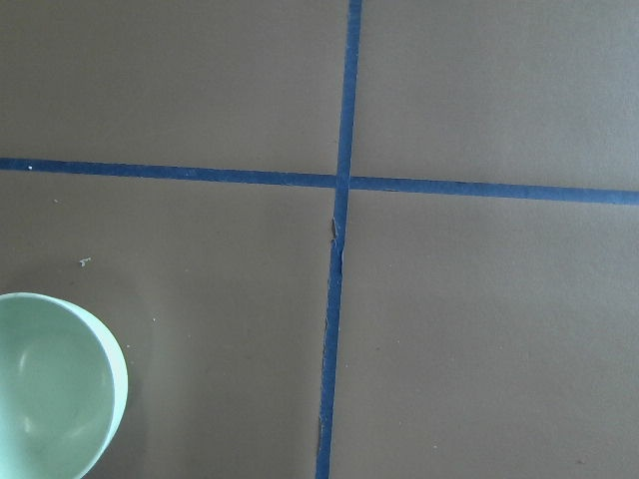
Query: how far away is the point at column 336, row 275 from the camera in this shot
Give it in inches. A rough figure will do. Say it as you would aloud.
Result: fourteen inches
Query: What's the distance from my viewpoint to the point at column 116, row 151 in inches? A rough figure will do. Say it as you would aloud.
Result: fifteen inches
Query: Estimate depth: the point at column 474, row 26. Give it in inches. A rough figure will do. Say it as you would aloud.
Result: fourteen inches
